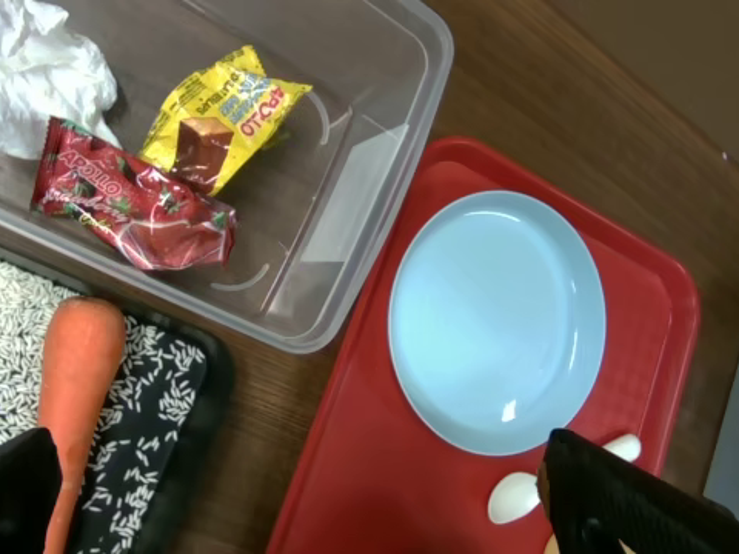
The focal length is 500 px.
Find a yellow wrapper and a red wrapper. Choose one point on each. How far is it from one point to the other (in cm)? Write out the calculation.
Yellow wrapper: at (227, 108), depth ≈ 27.8 cm
Red wrapper: at (165, 223), depth ≈ 26.2 cm
Gap in the image plane ≈ 7.2 cm
Depth gap = 27.8 - 26.2 = 1.6 cm
Total distance = √(gap in the image plane² + depth gap²) = √(7.2² + 1.6²) = 7.4 cm
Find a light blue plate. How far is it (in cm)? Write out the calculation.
Position in the image: (496, 307)
Edges: (496, 191), (496, 454)
Size in pixels = 454 - 191 = 263 px
Real size ≈ 18.8 cm
Depth = focal length × real size / size in pixels = 500 × 18.8 / 263 = 35.7 cm
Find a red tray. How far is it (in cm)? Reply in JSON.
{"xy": [387, 494], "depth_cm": 33.8}
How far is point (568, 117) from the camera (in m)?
0.403
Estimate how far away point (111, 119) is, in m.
0.291
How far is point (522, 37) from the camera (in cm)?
39.1
